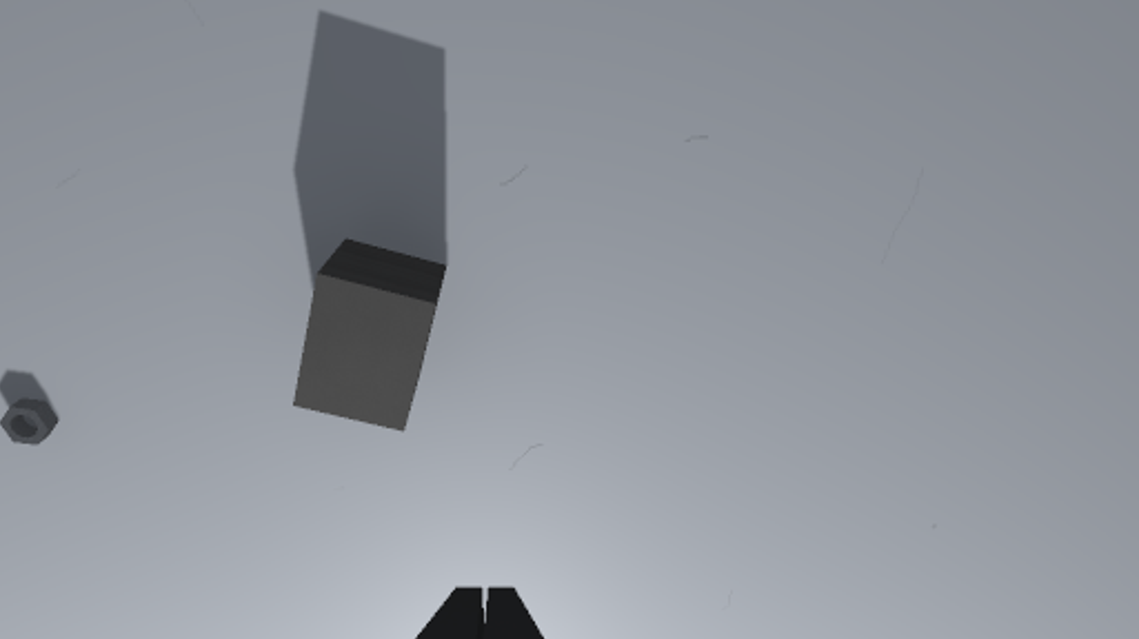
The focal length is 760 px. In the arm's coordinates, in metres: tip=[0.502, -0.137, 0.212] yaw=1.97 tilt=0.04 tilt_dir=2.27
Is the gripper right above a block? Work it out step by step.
Block: at (367, 333)
Where the gripper would land: (498, 349)
Gap right in the image ≈ -0.034 m
Gap up in the image ≈ 0.020 m
Image right, in the arm's axes = (cos(yaw), sin(yaw)) = (cos(1.97), sin(1.97)) = (-0.389, 0.921)
Image up, in the arm's axes = (-sin(yaw), cos(yaw)) = (-0.921, -0.389)
Move = gap right × image right + gap up × image up = -0.034 × (-0.389, 0.921) + 0.020 × (-0.921, -0.389) = (-0.005, -0.039) m
Target = tip + move = (0.502, -0.137) + (-0.005, -0.039) = (0.497, -0.176) m
Distance to move = √((-0.005)² + (-0.039)²) = 0.039 m
Lined up (within 0.02 m)? 0.039 ≥ 0.02, so no
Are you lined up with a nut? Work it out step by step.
Nut: at (23, 429)
Where the gripper would land: (498, 349)
Gap right in the image ≈ -0.154 m
Gap up in the image ≈ -0.024 m
Image right, in the arm's axes = (cos(yaw), sin(yaw)) = (cos(1.97), sin(1.97)) = (-0.389, 0.921)
Image up, in the arm's axes = (-sin(yaw), cos(yaw)) = (-0.921, -0.389)
Move = gap right × image right + gap up × image up = -0.154 × (-0.389, 0.921) + (-0.024) × (-0.921, -0.389) = (0.082, -0.132) m
Target = tip + move = (0.502, -0.137) + (0.082, -0.132) = (0.584, -0.269) m
Distance to move = √(0.082² + (-0.132)²) = 0.155 m
Lined up (within 0.02 m)? 0.155 ≥ 0.02, so no
